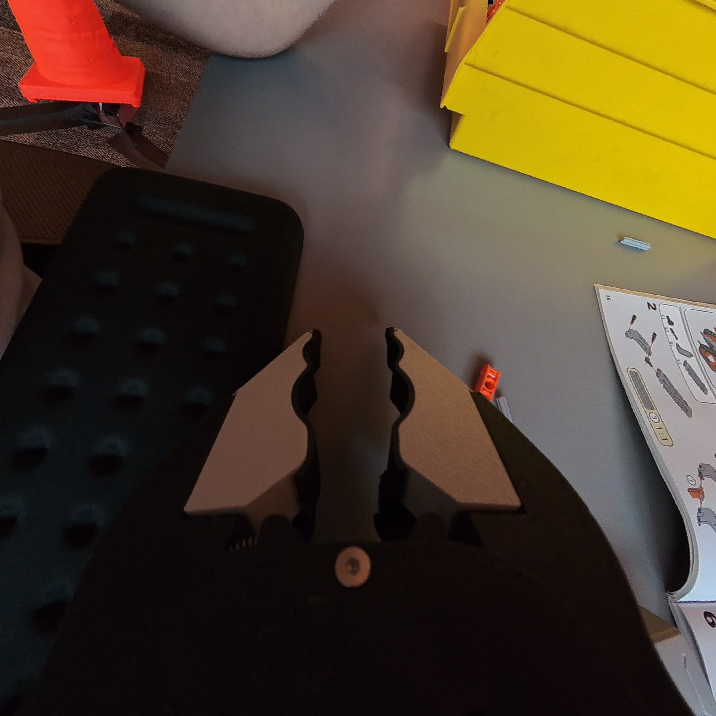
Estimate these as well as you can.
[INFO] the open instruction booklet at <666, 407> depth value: 17.9 centimeters
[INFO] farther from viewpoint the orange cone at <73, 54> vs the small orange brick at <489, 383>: the orange cone
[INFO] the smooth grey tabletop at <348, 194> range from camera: 19.0 centimeters
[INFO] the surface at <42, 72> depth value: 84.6 centimeters
